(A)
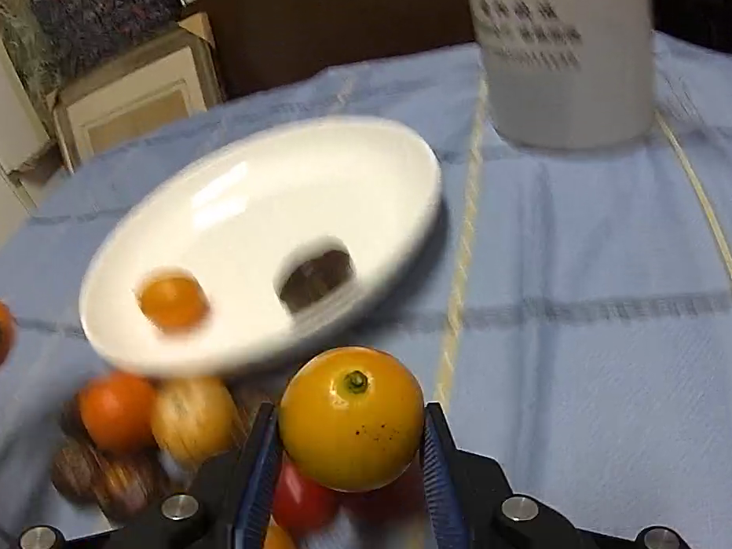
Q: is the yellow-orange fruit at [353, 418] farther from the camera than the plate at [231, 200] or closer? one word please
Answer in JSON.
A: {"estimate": "closer"}
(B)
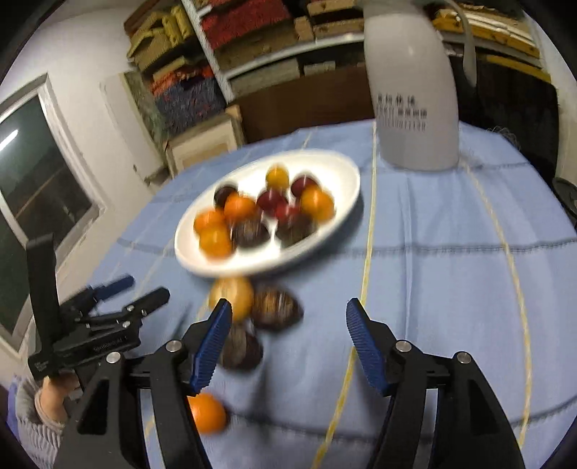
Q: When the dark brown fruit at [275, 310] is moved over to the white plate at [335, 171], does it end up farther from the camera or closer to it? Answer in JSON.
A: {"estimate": "farther"}
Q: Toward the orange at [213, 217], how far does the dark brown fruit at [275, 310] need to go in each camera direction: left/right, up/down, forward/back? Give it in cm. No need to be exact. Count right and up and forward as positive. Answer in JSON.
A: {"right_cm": -8, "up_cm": 9, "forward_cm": 10}
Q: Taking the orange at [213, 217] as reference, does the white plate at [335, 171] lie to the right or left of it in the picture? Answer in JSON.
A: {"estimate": "right"}
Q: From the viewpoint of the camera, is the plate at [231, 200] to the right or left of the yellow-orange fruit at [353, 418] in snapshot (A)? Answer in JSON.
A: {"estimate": "left"}
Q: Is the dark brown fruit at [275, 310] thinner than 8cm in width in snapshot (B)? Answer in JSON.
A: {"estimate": true}
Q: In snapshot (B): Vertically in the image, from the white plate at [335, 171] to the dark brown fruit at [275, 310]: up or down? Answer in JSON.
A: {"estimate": "down"}
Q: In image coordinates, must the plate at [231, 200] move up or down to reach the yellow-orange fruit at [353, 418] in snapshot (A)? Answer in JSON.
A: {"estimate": "down"}
